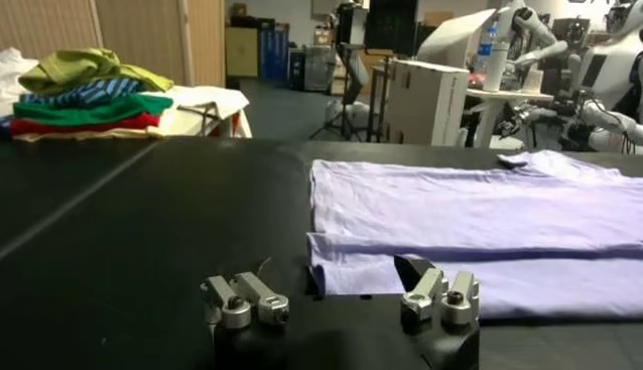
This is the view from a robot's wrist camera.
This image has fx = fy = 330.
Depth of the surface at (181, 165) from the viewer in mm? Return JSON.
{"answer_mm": 479}

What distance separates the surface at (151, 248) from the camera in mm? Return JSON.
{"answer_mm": 298}

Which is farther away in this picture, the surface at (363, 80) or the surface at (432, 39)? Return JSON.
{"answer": "surface at (363, 80)"}

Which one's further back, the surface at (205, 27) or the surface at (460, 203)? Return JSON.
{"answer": "surface at (205, 27)"}

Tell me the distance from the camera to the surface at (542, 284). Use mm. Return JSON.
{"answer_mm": 275}

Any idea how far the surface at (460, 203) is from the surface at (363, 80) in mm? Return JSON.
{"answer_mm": 3433}

